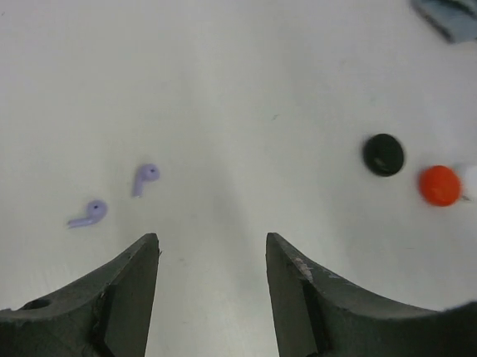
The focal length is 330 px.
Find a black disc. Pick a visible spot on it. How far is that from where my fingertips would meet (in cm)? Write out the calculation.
Where the fingertips would meet: pixel (210, 240), depth ≈ 14.9 cm
Black disc: pixel (383, 155), depth ≈ 35.2 cm
Forward = object depth − fingertip depth = 35.2 − 14.9 = 20.3 cm
Right of the fingertips ≈ 18.5 cm
Down from the fingertips ≈ -6.6 cm
Distance = √(forward² + right² + down²) = √(20.3² + 18.5² + (-6.6)²) = 28.2 cm
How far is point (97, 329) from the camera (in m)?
0.072
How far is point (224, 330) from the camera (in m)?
0.285
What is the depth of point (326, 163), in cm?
35.0
